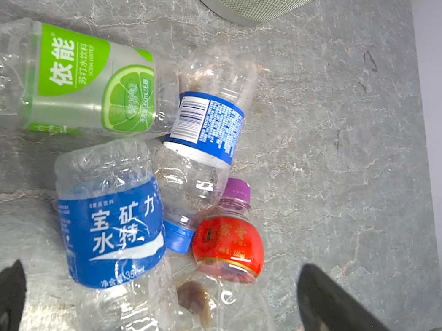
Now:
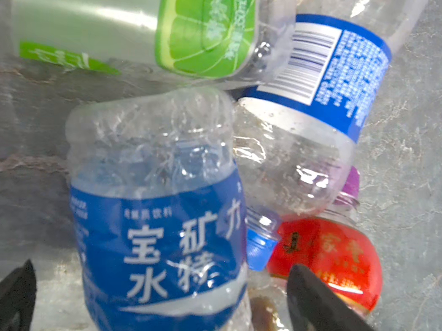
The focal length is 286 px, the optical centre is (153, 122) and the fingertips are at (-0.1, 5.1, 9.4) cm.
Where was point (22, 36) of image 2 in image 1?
[33, 120]
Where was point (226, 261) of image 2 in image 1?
[146, 229]
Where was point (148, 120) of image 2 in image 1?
[99, 156]
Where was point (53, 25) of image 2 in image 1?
[49, 114]
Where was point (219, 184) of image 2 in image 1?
[138, 187]
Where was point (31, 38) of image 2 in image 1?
[37, 121]
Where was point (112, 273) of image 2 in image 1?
[83, 240]
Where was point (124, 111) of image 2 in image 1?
[87, 154]
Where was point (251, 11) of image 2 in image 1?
[151, 97]
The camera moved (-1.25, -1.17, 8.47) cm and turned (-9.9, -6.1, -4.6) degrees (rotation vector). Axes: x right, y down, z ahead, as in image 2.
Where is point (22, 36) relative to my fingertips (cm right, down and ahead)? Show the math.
In image 1: (33, 120)
Lens distortion: small
Without the rotation = (33, 120) rotated by (9.9, 6.1, 4.6) degrees = (68, 63)
Shift in x = 68 - 22 = 46 px
Pixels from centre = 68 - 153 = -85 px
Depth = (focal length * move right - pixels from centre * move ahead) / shift = (286 * (-1.25) - (-85) * 8.47) / 46 = (-357.5 - (-719.95)) / 46 = 362.45 / 46 = 7.9 cm
Right of the camera ~ -3.6 cm
Down from the camera ~ -2.2 cm
Offset = (right, down, depth) - fingertips = (-3.6, -2.2, 7.9) - (-0.1, 5.1, 9.4) = (-3.5, -7.3, -1.5) cm
Between the fingers? no
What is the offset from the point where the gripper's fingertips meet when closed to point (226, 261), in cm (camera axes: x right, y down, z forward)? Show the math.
In image 1: (146, 229)
Lens distortion: small
Without the rotation = (146, 229) rotated by (9.9, 6.1, 4.6) degrees = (170, 176)
Shift in y = 176 - 261 = -85 px
Pixels from centre = 176 - 122 = 54 px
Depth = (focal length * move down - pixels from centre * move ahead) / shift = (286 * (-1.17) - 54 * 8.47) / (-85) = (-334.62 - 457.38) / (-85) = -792 / (-85) = 9.3 cm
Right of the camera ~ 2.4 cm
Down from the camera ~ 4.2 cm
Offset = (right, down, depth) - fingertips = (2.4, 4.2, 9.3) - (-0.1, 5.1, 9.4) = (2.5, -0.9, -0.1) cm
Between the fingers? maybe
